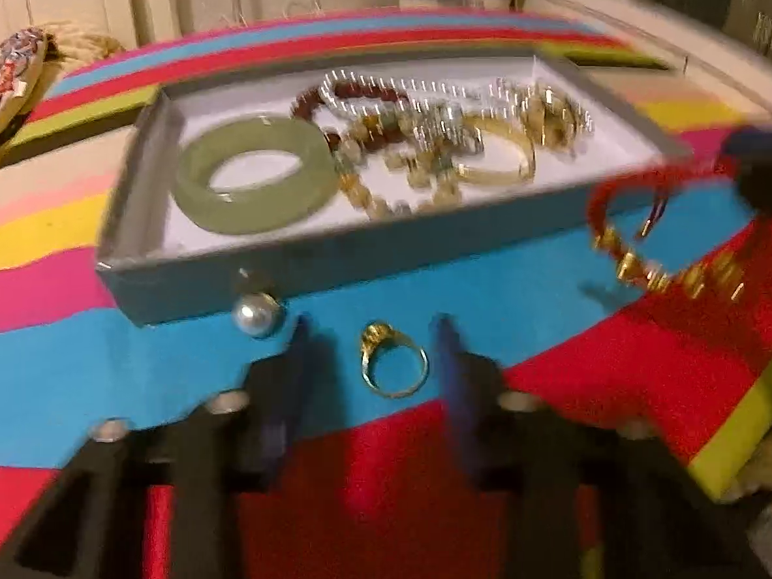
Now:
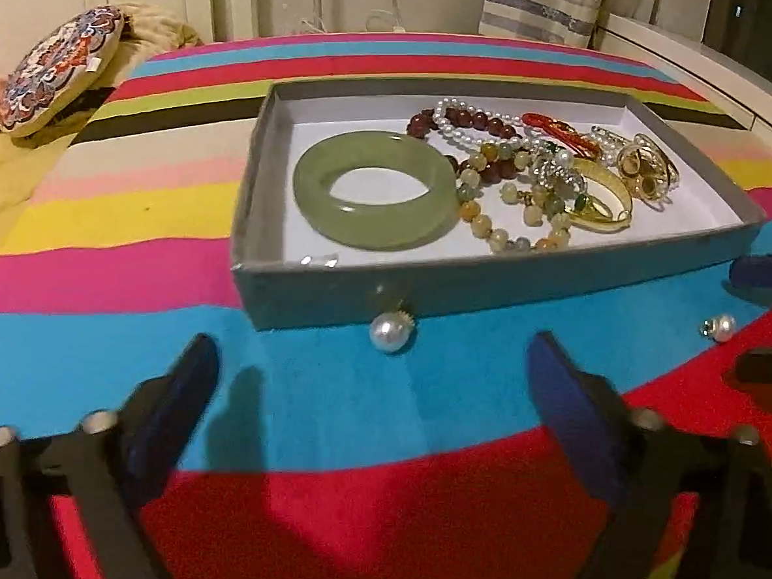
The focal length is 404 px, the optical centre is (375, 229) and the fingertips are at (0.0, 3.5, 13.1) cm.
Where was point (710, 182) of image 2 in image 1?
[630, 126]
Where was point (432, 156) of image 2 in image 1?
[309, 133]
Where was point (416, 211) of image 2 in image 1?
[291, 190]
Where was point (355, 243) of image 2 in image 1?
[229, 230]
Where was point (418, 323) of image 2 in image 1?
[287, 304]
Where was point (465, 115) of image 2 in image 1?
[356, 89]
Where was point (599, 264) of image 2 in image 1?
[485, 220]
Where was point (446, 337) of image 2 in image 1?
[316, 315]
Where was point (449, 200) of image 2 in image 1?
[327, 174]
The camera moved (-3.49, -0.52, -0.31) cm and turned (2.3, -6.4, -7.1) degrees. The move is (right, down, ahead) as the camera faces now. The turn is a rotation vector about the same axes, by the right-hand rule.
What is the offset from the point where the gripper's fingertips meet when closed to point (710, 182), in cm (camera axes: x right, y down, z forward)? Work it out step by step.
Same point in image 1: (630, 126)
Lens distortion: too large to triangulate
Estimated depth: about 20.4 cm
Right of the camera: about 22.9 cm
Down from the camera: about -3.2 cm
From the fingertips = (right, down, depth) - fingertips = (22.9, -3.2, 20.4) - (0.0, 3.5, 13.1) = (22.9, -6.7, 7.3) cm
Between the fingers? no
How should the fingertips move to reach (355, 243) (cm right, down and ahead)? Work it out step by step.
Same point in image 1: (229, 230)
Lens distortion: too large to triangulate
Estimated depth: about 17.1 cm
Right of the camera = (x - centre x) * depth / focal length = (355 - 375) * 17.1 / 404 = -0.8 cm
Down from the camera = (y - centre y) * depth / focal length = (243 - 229) * 17.1 / 404 = 0.6 cm
From the fingertips = (right, down, depth) - fingertips = (-0.8, 0.6, 17.1) - (0.0, 3.5, 13.1) = (-0.8, -2.9, 4.0) cm
Between the fingers? no
